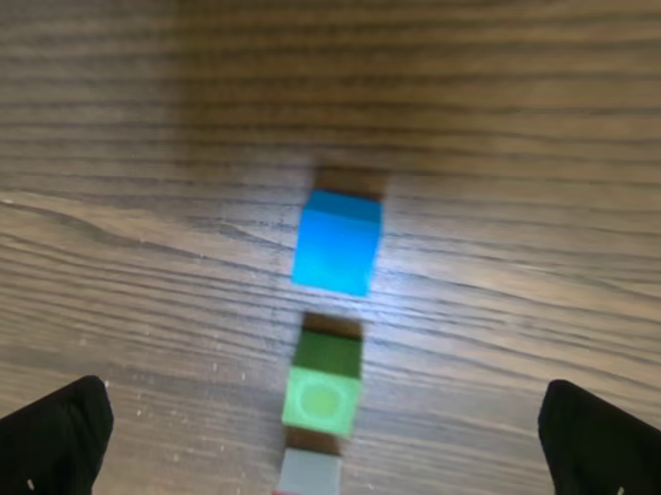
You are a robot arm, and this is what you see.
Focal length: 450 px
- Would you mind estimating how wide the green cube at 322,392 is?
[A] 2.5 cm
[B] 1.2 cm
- [A] 2.5 cm
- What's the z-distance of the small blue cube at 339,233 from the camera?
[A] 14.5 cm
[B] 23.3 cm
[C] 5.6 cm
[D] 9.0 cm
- [A] 14.5 cm
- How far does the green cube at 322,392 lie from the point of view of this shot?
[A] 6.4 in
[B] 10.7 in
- [A] 6.4 in
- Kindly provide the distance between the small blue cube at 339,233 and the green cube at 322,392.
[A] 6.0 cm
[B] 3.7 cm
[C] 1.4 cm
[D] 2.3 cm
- [A] 6.0 cm
